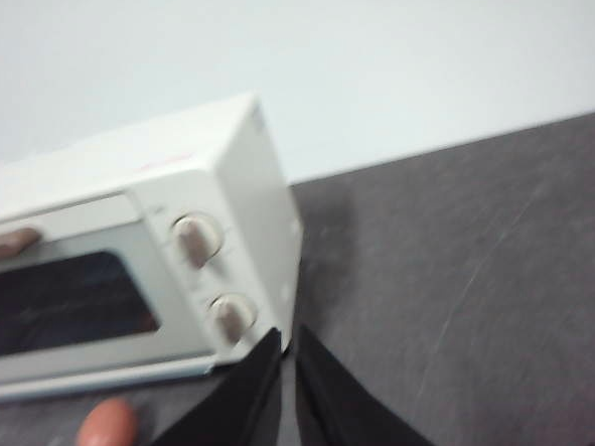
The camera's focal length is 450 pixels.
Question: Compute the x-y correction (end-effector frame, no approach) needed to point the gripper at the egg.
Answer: Translate 139 mm left and 203 mm down.

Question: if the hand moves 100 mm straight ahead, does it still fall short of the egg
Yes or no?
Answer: Yes

